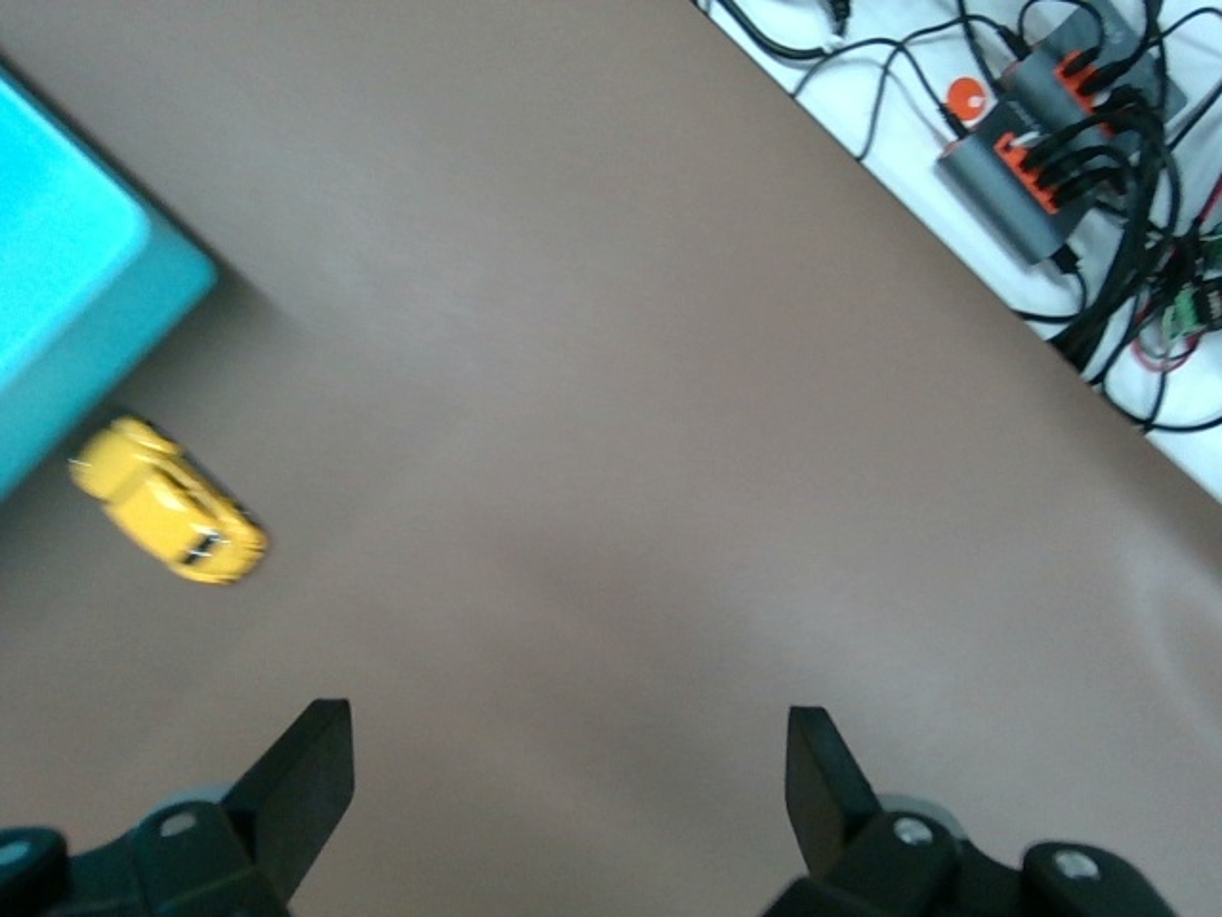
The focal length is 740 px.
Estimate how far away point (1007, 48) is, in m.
0.477
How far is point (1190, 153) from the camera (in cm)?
47.9
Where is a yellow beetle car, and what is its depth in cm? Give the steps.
Location: (159, 497)
Endpoints: (135, 539), (202, 472)
Span in pixels = sqrt((202 - 135)^2 + (539 - 472)^2) = 95 px
Actual span ≈ 5.0 cm
Distance from the camera = focal length * actual span / span in pixels = 740 * 5.0 / 95 = 38.9 cm
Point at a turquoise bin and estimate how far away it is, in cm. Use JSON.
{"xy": [100, 276], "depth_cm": 32.7}
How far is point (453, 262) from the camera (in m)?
0.443
